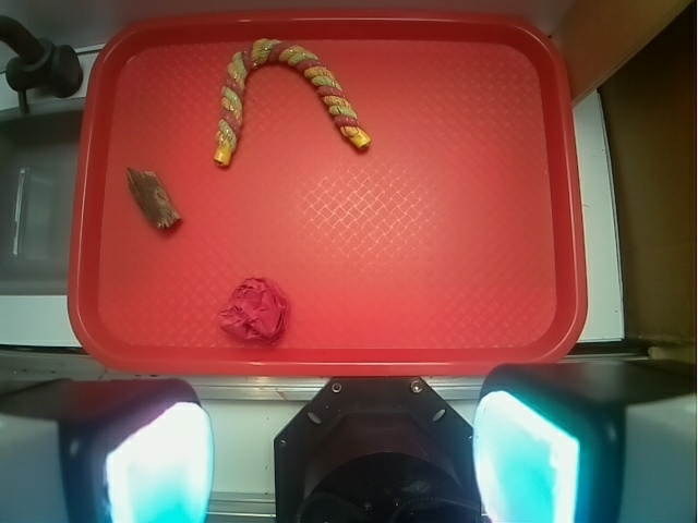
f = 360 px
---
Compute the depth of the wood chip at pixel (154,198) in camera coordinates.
286 mm
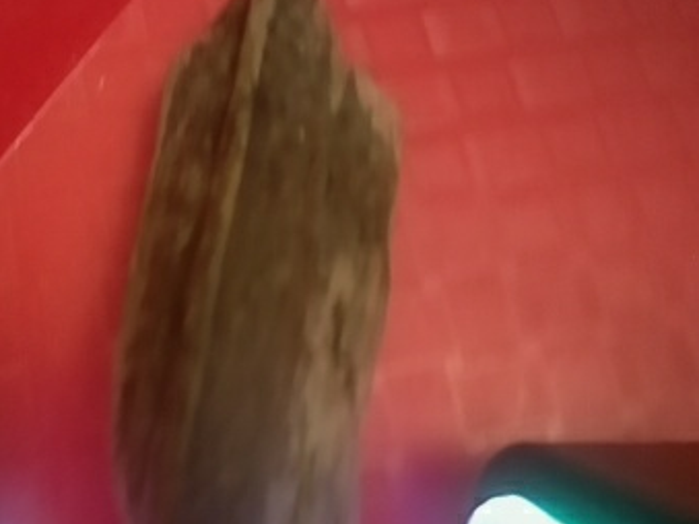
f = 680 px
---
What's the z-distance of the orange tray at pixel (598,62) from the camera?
93 mm
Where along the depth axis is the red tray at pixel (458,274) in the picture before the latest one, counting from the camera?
290 mm
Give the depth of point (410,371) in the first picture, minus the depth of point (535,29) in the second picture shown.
180 mm
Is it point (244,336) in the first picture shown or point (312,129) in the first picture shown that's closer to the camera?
point (244,336) in the first picture shown
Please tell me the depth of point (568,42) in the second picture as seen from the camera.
93 mm
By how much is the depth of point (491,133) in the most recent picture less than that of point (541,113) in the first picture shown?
214 mm
